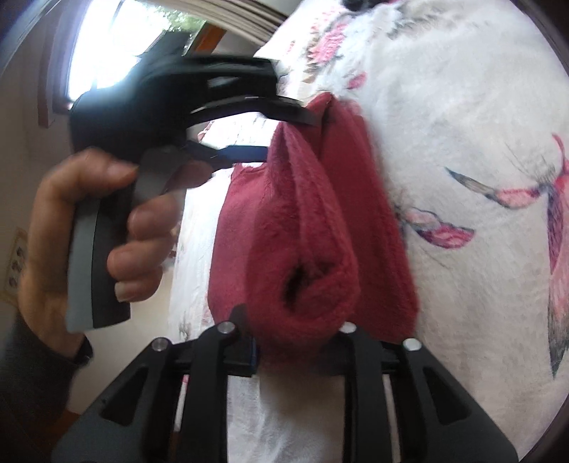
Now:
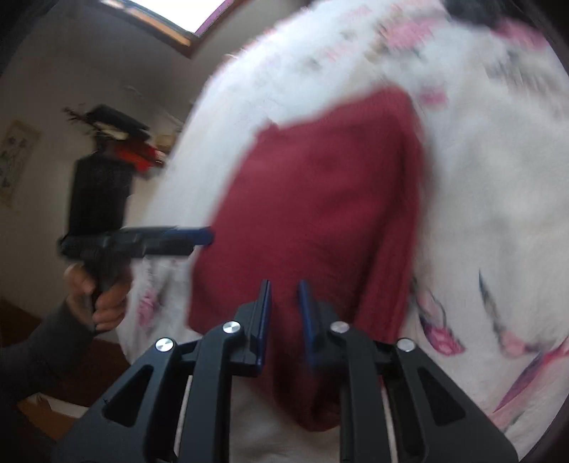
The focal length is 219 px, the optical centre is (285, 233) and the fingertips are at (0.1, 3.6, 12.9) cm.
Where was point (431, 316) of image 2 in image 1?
[426, 224]
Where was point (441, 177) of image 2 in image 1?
[380, 126]
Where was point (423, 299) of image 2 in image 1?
[411, 216]
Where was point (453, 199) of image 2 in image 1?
[396, 133]
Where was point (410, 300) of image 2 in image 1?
[402, 224]
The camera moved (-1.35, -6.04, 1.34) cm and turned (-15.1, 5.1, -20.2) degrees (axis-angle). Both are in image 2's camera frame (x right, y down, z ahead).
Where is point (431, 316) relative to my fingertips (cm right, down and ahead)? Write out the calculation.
Match in image 1: (426, 224)
Lens distortion: too large to triangulate
Depth by eye ≈ 11.1 cm
Right of the camera ≈ 9.5 cm
Down from the camera ≈ 5.3 cm
Offset = (right, down, depth) - fingertips = (9.5, 5.3, 11.1) - (0.1, 3.6, 12.9) = (9.4, 1.7, -1.8) cm
Between the fingers? no
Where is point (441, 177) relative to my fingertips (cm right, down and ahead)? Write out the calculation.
Match in image 1: (380, 126)
Lens distortion: large, but it has little effect on this depth
With the camera's turn undone = (380, 126) rotated by (15.1, -5.1, 20.2) degrees = (415, 95)
Parallax in y = 95 - 177 = -82 px
Pixels from centre = 95 - 233 = -138 px
Depth = (focal length × move down - pixels from centre × move ahead) / parallax = (219 × (-6.04) - (-138) × 1.34) / (-82) = (-1322.76 - (-184.92)) / (-82) = -1137.84 / (-82) = 13.9 cm
Right of the camera ≈ 12.6 cm
Down from the camera ≈ -4.5 cm
Offset = (right, down, depth) - fingertips = (12.6, -4.5, 13.9) - (0.1, 3.6, 12.9) = (12.5, -8.1, 1.0) cm
Between the fingers? no
